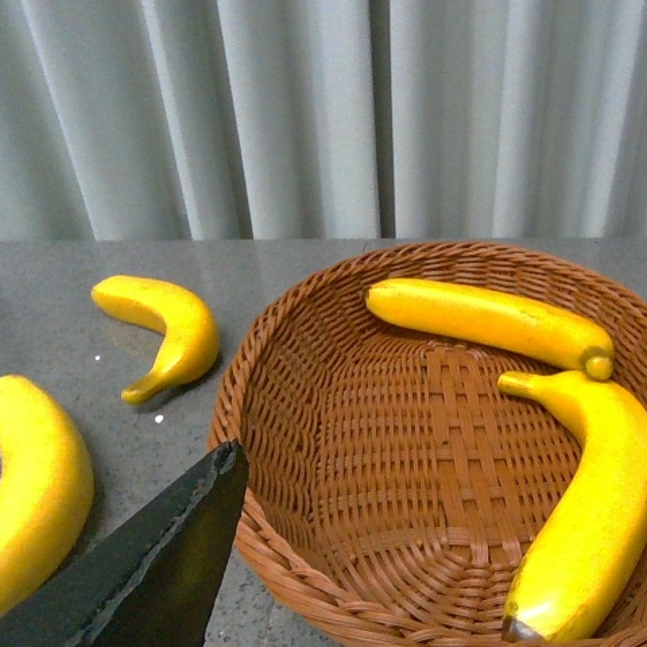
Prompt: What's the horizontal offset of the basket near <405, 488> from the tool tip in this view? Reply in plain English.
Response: Maybe 8 mm left.

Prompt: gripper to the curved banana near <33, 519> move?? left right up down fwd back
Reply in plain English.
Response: The fingertips need to go 175 mm left, 124 mm down and 88 mm forward.

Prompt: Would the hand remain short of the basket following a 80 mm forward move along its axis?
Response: yes

